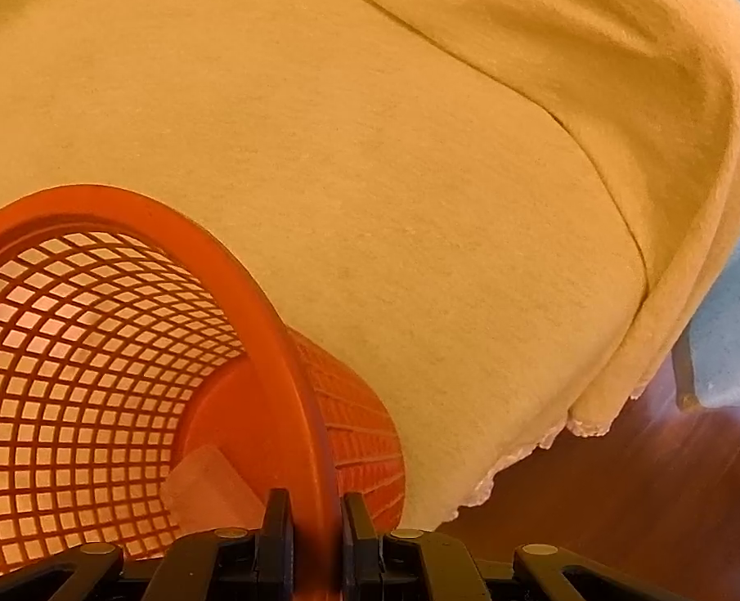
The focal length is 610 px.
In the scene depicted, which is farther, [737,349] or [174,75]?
[737,349]

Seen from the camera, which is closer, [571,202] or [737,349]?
[571,202]

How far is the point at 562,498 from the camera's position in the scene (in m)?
0.75

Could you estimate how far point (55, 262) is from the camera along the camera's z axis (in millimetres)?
171

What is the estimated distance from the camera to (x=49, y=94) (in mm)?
431

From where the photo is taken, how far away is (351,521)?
0.11m

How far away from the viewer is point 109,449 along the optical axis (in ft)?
0.77

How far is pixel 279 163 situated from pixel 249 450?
22.5cm

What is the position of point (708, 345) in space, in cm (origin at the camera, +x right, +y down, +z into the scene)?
(42.5, 4.6, 67.8)

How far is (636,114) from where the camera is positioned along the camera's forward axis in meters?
0.38

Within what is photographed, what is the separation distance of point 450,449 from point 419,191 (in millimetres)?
173

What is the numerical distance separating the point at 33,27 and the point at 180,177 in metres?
0.24

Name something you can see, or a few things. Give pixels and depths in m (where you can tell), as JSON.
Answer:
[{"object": "orange mesh basket", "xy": [55, 416]}, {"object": "sofa armrest", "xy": [603, 65], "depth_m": 0.373}, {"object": "clear plastic cup", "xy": [210, 490]}]

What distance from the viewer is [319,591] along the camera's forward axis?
0.353ft

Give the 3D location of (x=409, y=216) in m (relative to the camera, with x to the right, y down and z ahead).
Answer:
(0.027, -0.057, 0.407)

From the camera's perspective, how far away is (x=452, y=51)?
0.46 meters

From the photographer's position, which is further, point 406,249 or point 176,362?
point 406,249

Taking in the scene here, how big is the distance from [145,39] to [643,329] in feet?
1.53
